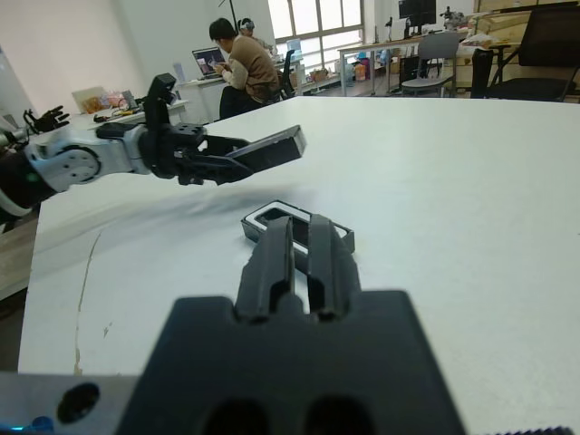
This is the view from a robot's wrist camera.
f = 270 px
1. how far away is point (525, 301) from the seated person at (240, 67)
Close to 256.0 centimetres.
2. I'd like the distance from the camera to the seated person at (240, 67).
The seated person at (240, 67) sits about 221.5 centimetres away.
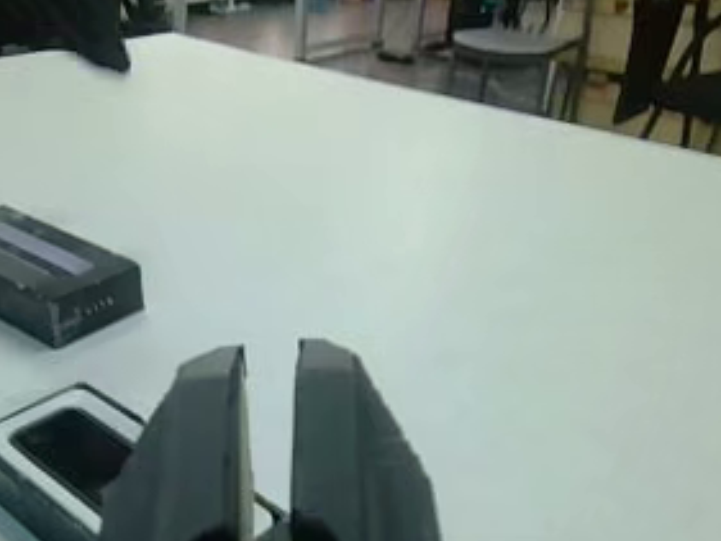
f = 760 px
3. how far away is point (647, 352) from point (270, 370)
Close to 18.3 centimetres.
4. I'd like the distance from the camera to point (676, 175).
Point (676, 175) sits about 65.7 centimetres away.
